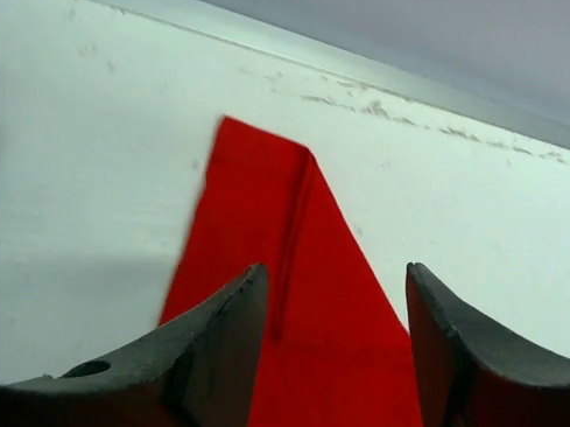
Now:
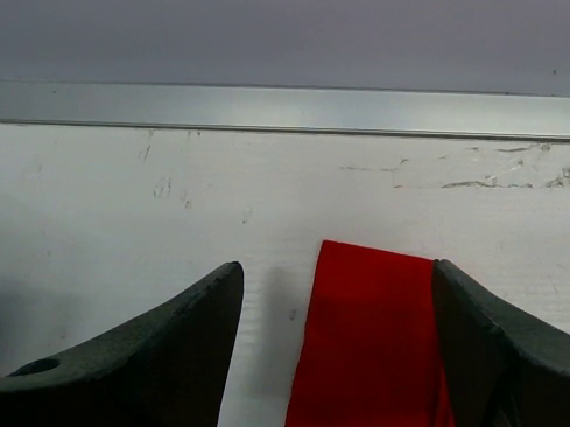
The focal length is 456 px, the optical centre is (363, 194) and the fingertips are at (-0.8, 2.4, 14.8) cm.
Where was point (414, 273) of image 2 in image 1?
[288, 151]
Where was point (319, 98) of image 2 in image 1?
[219, 13]
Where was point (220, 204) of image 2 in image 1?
[140, 75]
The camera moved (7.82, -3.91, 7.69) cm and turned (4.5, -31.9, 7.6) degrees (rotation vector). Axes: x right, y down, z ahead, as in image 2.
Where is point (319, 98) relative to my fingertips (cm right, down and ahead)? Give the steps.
Match in image 1: (219, 13)
Lens distortion: small
With the camera's turn undone = (219, 13) rotated by (-4.5, 31.9, -7.6) degrees = (460, 61)
Disparity in x = 460 - 319 = 141 px
Pixels from centre = 460 - 363 = 97 px
Depth = (focal length × move right - pixels from centre × move ahead) / disparity = (456 × 7.82 - 97 × 7.69) / 141 = (3565.92 - 745.93) / 141 = 2819.99 / 141 = 20.0 cm
Right of the camera = (x - centre x) × depth / focal length = (319 - 363) × 20.0 / 456 = -1.9 cm
Down from the camera = (y - centre y) × depth / focal length = (98 - 194) × 20.0 / 456 = -4.2 cm
Offset = (right, down, depth) - fingertips = (-1.9, -4.2, 20.0) - (-0.8, 2.4, 14.8) = (-1.1, -6.6, 5.2) cm
If I closed now, would that point be between the fingertips? no
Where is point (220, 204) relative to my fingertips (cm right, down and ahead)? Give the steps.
Match in image 1: (140, 75)
Lens distortion: small
With the camera's turn undone = (140, 75) rotated by (-4.5, 31.9, -7.6) degrees = (401, 134)
Disparity in x = 401 - 220 = 181 px
Pixels from centre = 401 - 363 = 38 px
Depth = (focal length × move right - pixels from centre × move ahead) / disparity = (456 × 7.82 - 38 × 7.69) / 181 = (3565.92 - 292.22) / 181 = 3273.7 / 181 = 18.1 cm
Right of the camera = (x - centre x) × depth / focal length = (220 - 363) × 18.1 / 456 = -5.7 cm
Down from the camera = (y - centre y) × depth / focal length = (204 - 194) × 18.1 / 456 = 0.4 cm
Offset = (right, down, depth) - fingertips = (-5.7, 0.4, 18.1) - (-0.8, 2.4, 14.8) = (-4.9, -2.0, 3.3) cm
If I closed now, would that point be between the fingertips? no
